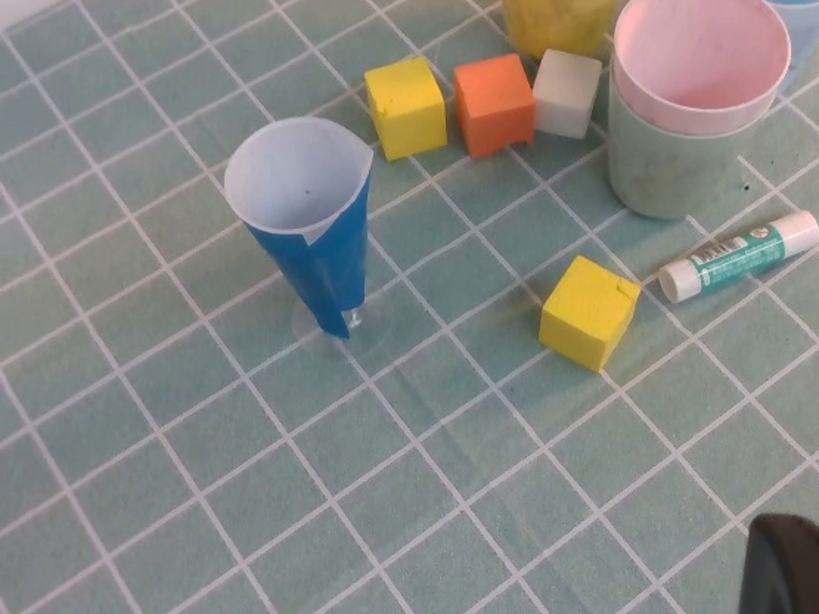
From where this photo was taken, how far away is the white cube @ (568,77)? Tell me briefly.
Roughly 19.2 inches from the viewpoint.

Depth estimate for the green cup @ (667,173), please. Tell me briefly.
I'd estimate 16.9 inches.

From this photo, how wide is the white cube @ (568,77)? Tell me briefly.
Around 1.3 inches, I'd say.

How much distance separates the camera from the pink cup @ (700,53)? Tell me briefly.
It's roughly 17.3 inches from the lens.

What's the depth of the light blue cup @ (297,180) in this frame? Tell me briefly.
15.0 inches.

